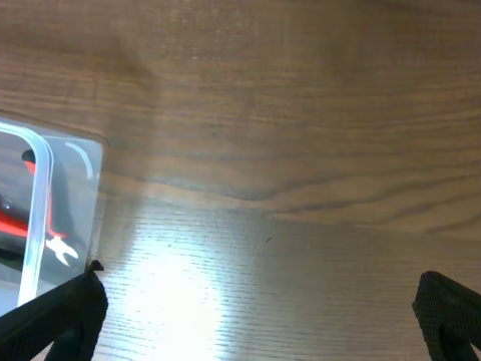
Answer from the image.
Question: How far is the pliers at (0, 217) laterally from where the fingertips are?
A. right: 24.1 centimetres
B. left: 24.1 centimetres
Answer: B

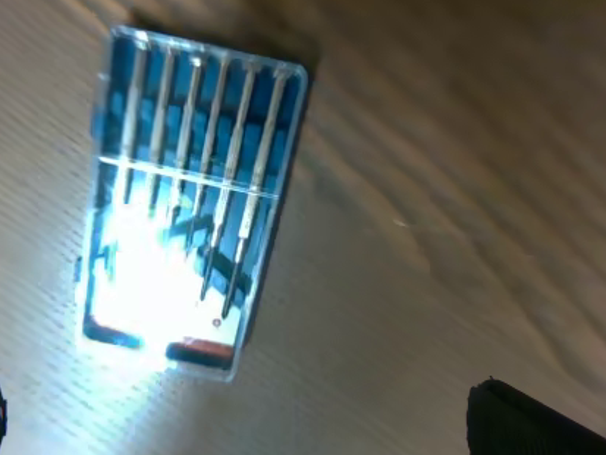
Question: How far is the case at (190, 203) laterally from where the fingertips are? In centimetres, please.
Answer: Left: 1.8 centimetres

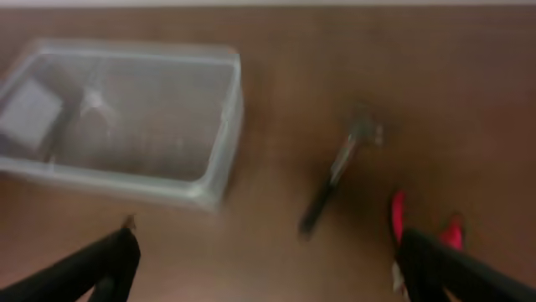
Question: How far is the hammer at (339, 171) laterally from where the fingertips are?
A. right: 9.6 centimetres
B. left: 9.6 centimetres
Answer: A

